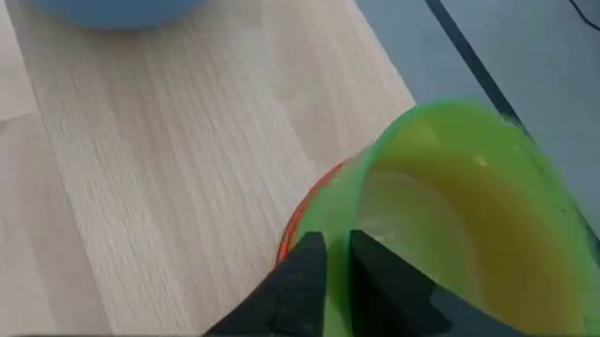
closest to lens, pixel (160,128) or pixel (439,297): pixel (439,297)
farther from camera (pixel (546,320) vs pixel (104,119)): pixel (104,119)
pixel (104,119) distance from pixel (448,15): 173.8 cm
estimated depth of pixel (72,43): 21.5 cm
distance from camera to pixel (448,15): 170.1 cm
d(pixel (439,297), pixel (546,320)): 10.7 cm
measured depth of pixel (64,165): 19.2 cm
